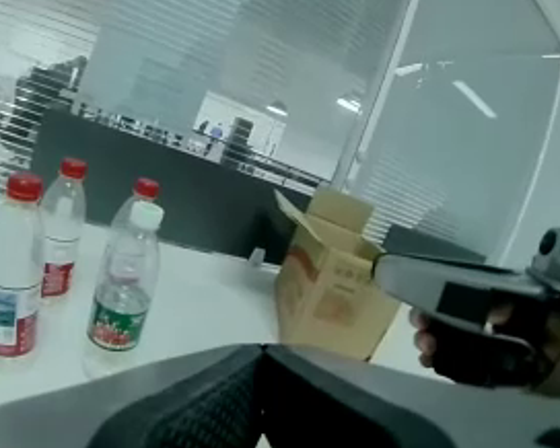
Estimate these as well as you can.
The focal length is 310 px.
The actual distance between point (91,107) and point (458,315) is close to 0.835 m.
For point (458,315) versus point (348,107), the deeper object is point (348,107).
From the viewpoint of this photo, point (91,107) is 0.665 m away.
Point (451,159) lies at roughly 1.184 m from the camera.
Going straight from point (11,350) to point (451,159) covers 1.420 m.
